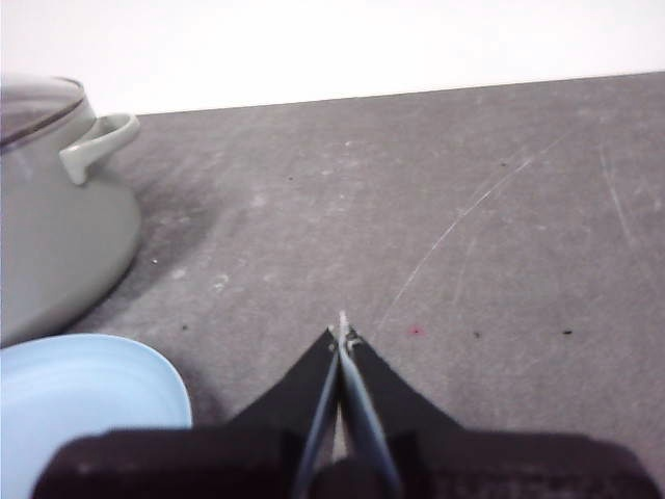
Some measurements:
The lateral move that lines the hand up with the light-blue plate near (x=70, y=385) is 163 mm left.
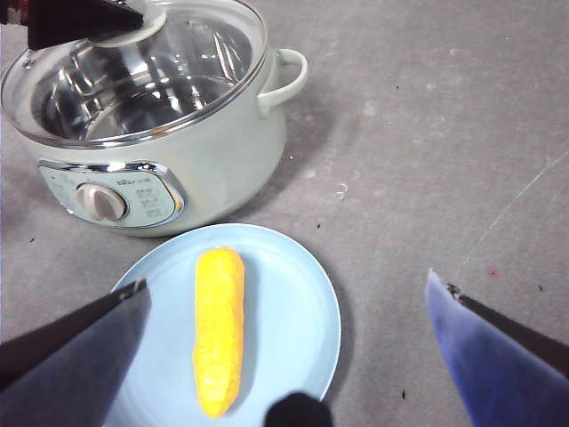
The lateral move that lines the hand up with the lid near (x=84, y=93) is 216 mm left.
